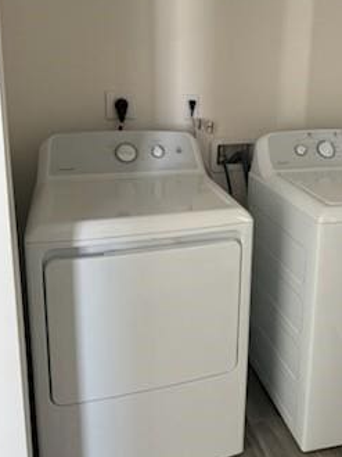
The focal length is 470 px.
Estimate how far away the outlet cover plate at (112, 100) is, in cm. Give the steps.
Edges: (105, 109), (134, 109)
True span ≈ 12.3 cm
Span in the image = 134 − 105 = 29 px
Distance = focal length × true span ÷ span in the image = 470 × 12.3 ÷ 29 = 199.3 cm
